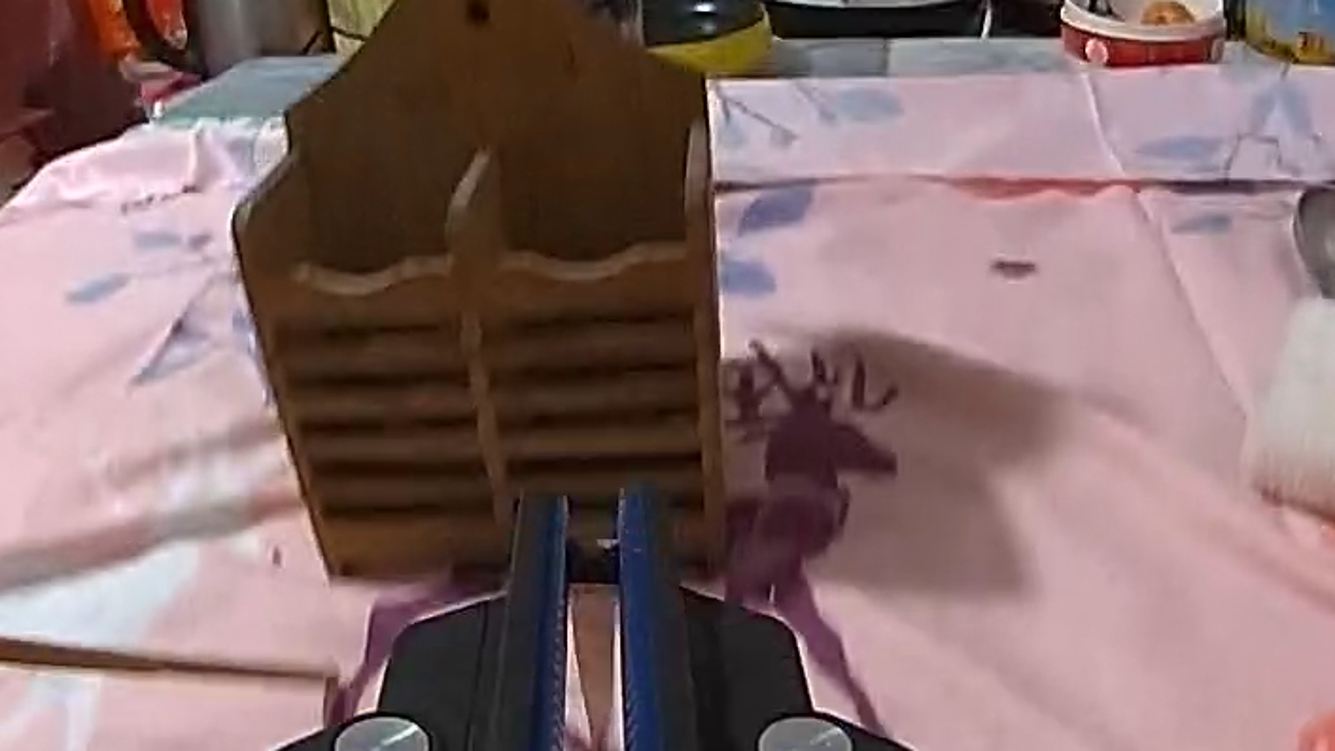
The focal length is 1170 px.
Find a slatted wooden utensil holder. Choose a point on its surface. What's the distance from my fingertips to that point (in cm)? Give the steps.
Where the fingertips would meet: pixel (606, 544), depth ~ 12.9 cm
Slatted wooden utensil holder: pixel (475, 254), depth ~ 34.0 cm
Forward = object depth - fingertip depth = 34.0 - 12.9 = 21.1 cm
Right of the fingertips ~ -3.7 cm
Down from the fingertips ~ -2.7 cm
Distance = sqrt(forward**2 + right**2 + down**2) = sqrt(21.1**2 + (-3.7)**2 + (-2.7)**2) = 21.6 cm
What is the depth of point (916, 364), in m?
0.452
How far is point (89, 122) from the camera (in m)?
2.230
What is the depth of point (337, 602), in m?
0.372
